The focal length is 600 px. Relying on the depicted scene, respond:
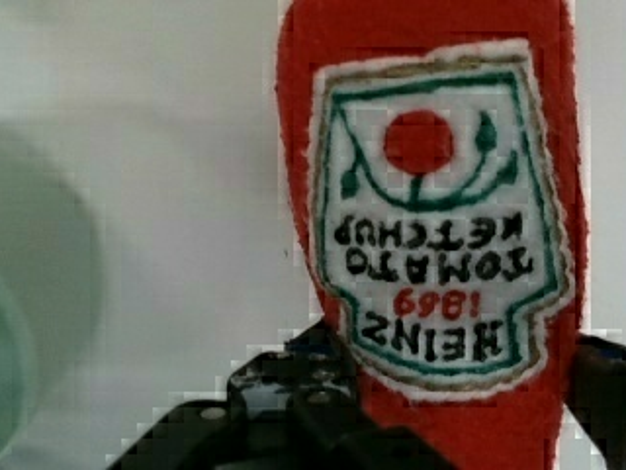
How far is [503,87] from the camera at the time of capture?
12.6cm

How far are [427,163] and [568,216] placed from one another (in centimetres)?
3.4

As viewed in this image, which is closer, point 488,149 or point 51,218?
point 488,149

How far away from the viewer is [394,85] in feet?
0.422

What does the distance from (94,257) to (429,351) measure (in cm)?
14.7

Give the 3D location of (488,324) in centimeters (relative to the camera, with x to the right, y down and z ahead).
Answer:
(4.1, 2.1, 14.1)

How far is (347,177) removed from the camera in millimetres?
135

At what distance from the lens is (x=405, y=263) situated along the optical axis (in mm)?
138

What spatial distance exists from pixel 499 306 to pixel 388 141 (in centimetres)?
4.7

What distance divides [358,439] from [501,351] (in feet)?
0.219

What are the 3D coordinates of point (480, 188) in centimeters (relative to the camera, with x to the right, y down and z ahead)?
(3.7, -1.0, 13.3)

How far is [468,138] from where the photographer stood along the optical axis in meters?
0.130

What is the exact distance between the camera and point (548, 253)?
13.6cm

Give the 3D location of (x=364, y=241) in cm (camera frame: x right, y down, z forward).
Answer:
(1.2, 0.2, 13.7)

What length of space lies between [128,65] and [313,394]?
158 mm

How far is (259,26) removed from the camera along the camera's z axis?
220mm

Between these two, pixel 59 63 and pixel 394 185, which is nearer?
pixel 394 185

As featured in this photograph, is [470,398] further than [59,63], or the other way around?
[59,63]

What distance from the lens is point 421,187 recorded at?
133 mm

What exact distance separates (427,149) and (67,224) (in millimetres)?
158

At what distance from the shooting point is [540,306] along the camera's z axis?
14.0cm
